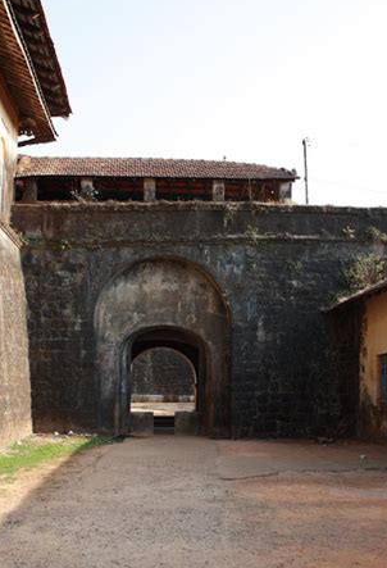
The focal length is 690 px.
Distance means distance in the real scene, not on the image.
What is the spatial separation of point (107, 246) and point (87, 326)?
2.06m

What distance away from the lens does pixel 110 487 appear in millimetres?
8613

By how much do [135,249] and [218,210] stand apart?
2.30 meters

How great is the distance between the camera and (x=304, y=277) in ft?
57.0

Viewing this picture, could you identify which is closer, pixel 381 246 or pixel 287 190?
pixel 381 246

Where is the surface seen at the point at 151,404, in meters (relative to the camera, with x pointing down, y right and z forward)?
(5.95, -2.05, 33.65)

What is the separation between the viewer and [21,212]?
17402 millimetres

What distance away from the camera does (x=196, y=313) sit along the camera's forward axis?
17648 millimetres

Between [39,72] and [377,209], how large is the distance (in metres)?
8.84

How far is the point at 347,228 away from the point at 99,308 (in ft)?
21.6

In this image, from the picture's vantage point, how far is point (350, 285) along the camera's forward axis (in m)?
17.4

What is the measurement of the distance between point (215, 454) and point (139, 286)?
19.7 ft

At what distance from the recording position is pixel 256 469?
33.8 feet

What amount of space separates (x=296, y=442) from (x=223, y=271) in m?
4.57

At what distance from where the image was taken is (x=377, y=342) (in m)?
15.7

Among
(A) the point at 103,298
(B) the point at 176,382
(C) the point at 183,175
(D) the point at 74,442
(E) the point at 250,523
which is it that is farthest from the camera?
(B) the point at 176,382

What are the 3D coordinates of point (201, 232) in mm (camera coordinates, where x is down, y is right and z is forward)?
(-1272, 204, 17419)

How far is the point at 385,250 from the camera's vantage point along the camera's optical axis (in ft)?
58.1

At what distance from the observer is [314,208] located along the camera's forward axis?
17578 millimetres

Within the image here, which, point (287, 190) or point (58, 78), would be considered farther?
point (287, 190)

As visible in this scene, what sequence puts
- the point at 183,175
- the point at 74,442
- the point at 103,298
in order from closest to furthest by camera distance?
the point at 74,442 < the point at 103,298 < the point at 183,175

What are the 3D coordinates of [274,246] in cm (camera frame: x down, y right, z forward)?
(-92, 203, 1745)
